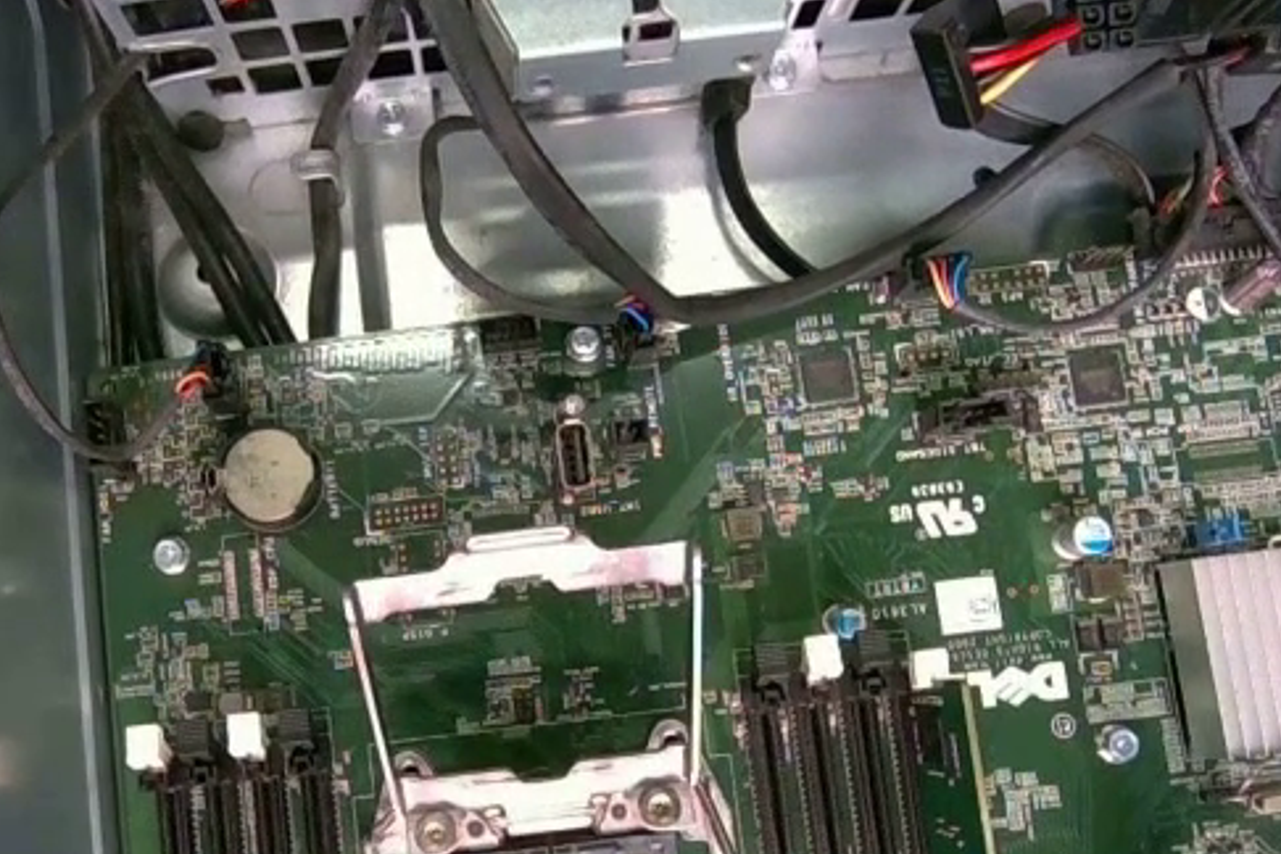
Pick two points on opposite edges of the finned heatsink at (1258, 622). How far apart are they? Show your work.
Real size: about 4.1 cm
Edges: (1250, 552), (1275, 754)
Apparent size = sqrt((1275 - 1250)^2 + (754 - 552)^2) = 204 px
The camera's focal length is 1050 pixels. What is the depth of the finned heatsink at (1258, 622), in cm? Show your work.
Depth = focal length * real size / apparent size = 1050 * 4.1 / 204 = 21.1 cm
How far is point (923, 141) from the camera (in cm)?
24.5
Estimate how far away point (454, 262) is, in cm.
23.2
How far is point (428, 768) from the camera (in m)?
0.219
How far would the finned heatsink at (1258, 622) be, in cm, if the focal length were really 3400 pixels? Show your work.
Depth = focal length * real size / apparent size = 3400 * 4.1 / 204 = 68.3 cm
